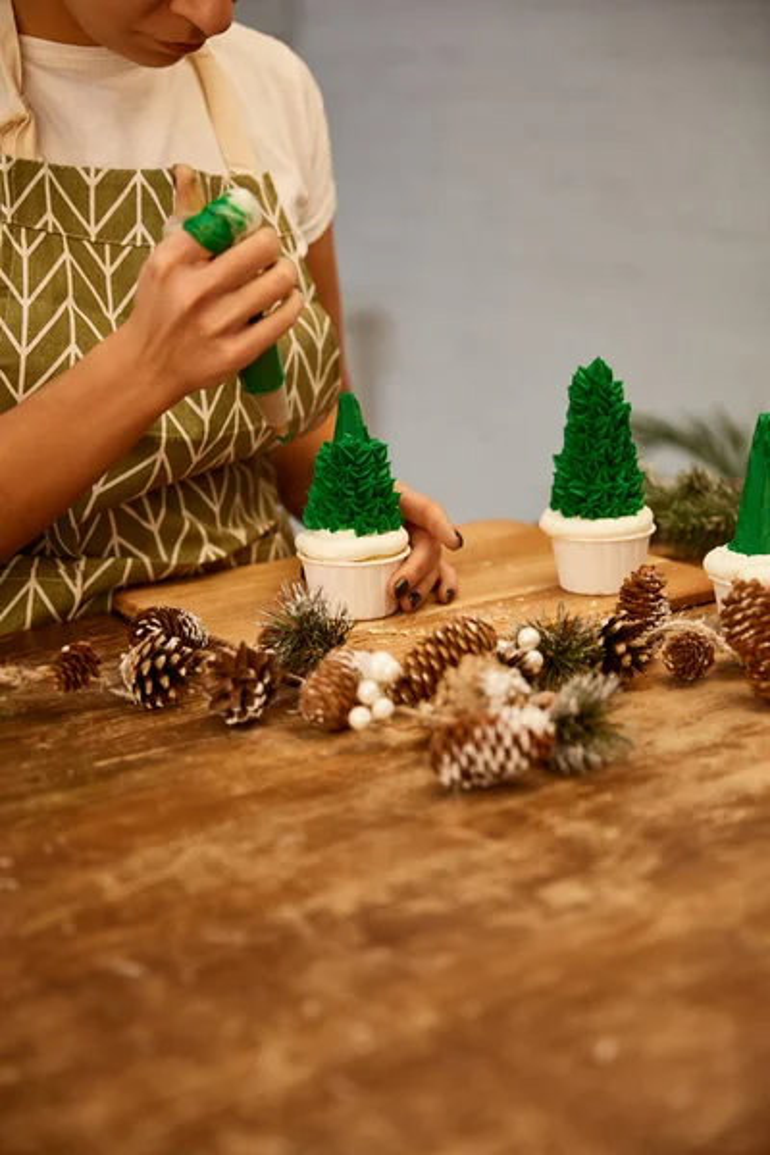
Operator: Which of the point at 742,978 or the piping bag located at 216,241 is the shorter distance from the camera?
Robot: the point at 742,978
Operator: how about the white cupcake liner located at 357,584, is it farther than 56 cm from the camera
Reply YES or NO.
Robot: YES
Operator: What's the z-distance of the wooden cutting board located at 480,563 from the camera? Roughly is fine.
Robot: 133 cm
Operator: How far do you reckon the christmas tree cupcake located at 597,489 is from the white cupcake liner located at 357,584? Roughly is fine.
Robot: 16 cm
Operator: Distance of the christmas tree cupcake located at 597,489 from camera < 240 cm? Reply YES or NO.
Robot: YES
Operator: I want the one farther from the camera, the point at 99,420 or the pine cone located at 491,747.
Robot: the point at 99,420
